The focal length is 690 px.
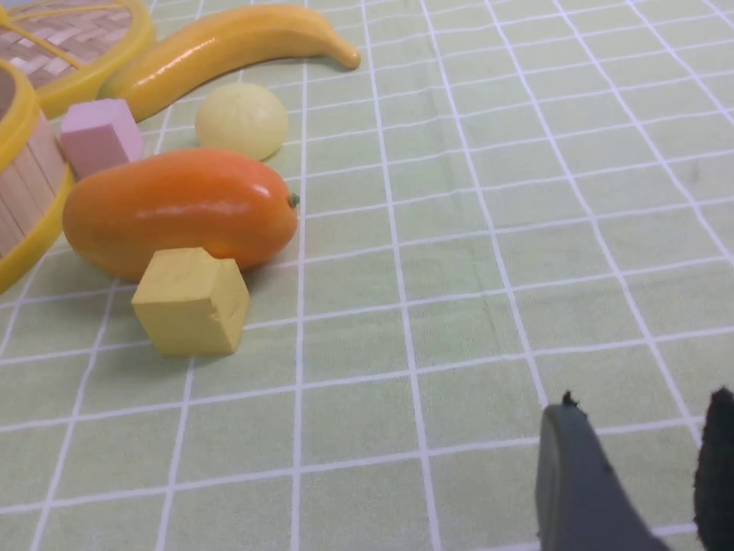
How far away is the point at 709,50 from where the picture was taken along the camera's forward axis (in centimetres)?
41.0

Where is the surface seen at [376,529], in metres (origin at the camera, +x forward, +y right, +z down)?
(0.223, 0.003, 0.082)

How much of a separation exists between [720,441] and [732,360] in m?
0.17

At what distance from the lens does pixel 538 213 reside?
1.071 ft

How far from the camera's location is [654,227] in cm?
30.7

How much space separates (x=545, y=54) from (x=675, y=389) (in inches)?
10.39

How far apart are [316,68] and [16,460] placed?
31.5 cm

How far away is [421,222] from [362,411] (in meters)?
0.11

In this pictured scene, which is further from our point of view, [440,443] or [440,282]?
[440,282]

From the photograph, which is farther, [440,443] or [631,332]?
[631,332]

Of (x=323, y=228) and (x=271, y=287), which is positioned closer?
(x=271, y=287)

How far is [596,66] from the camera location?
1.368 ft

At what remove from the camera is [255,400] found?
0.27 metres

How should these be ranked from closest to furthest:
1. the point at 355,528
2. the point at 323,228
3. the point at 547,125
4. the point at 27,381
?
the point at 355,528
the point at 27,381
the point at 323,228
the point at 547,125

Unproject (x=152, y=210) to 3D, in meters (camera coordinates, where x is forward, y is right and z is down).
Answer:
(0.300, -0.092, -0.028)

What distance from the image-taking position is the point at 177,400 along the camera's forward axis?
0.28m

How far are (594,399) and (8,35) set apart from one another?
499 millimetres

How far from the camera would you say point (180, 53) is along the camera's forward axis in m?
0.46

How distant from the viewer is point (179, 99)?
0.47 m

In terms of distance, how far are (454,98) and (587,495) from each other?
0.36m

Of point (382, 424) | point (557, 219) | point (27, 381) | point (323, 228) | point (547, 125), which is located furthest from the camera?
point (547, 125)

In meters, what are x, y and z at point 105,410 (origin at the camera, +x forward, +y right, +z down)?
(0.278, -0.105, 0.054)

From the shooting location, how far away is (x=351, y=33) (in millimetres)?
509
